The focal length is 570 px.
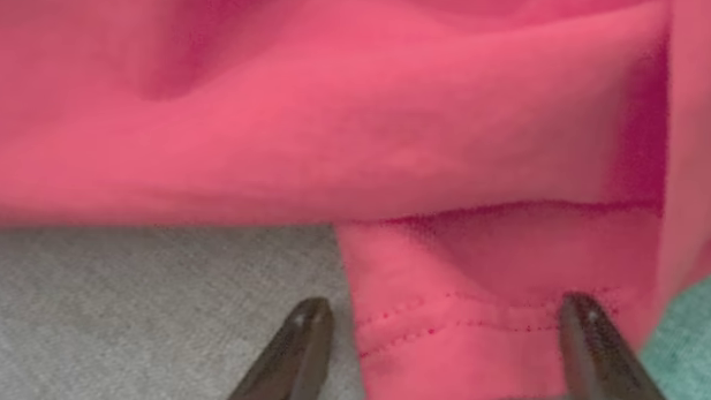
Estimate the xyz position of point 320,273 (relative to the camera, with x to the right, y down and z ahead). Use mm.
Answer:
(-7, 14, 109)

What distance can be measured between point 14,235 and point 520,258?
0.360 feet

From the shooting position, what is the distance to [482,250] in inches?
3.94

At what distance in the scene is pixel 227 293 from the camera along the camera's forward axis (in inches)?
4.45

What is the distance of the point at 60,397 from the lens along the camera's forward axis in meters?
0.116

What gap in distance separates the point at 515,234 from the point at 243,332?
5.4 centimetres

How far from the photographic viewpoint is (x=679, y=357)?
3.33 inches

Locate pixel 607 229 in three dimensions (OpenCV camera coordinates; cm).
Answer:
(4.4, 0.5, 9.5)

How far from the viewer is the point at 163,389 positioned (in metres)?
0.109

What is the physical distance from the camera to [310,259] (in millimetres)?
111

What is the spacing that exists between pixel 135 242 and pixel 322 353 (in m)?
0.051

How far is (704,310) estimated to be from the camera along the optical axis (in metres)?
0.086

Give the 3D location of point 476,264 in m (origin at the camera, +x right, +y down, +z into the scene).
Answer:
(0.022, 0.011, 0.099)

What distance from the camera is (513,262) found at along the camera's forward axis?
0.325 ft

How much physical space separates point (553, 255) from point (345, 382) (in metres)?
0.044

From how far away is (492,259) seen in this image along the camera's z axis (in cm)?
10.0
